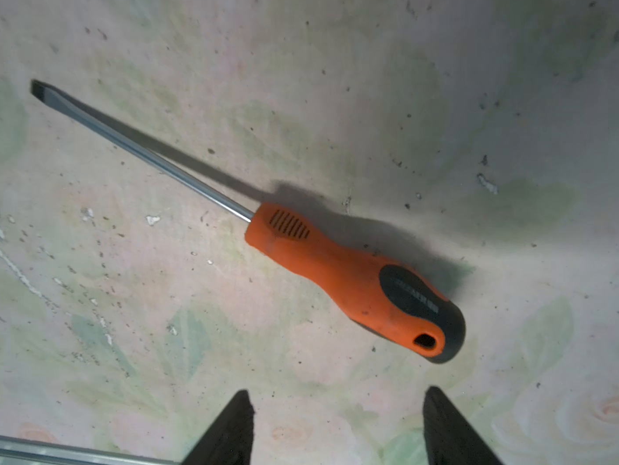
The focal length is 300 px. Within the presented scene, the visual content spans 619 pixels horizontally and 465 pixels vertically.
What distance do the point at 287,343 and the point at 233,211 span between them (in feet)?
0.247

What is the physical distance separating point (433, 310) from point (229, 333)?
0.362 feet

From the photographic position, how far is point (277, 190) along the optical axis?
0.132 meters

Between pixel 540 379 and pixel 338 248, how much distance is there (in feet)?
0.455

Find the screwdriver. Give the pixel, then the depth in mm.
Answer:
[343,273], 117 mm

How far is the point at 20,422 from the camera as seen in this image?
229 millimetres

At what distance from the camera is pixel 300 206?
133 mm

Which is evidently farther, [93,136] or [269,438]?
[269,438]

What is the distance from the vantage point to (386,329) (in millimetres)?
115

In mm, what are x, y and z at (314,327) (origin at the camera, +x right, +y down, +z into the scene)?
(3, 48, 159)

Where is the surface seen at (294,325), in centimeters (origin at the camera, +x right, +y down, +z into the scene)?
(-0.7, 4.7, 16.1)

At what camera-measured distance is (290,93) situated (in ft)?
0.379

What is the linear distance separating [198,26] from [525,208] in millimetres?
145

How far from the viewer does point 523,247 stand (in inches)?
4.96

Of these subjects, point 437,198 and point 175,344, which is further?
point 175,344

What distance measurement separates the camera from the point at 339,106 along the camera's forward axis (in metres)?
0.115

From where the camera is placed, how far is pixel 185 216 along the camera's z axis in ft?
0.470

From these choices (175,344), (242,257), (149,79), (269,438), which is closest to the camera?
(149,79)
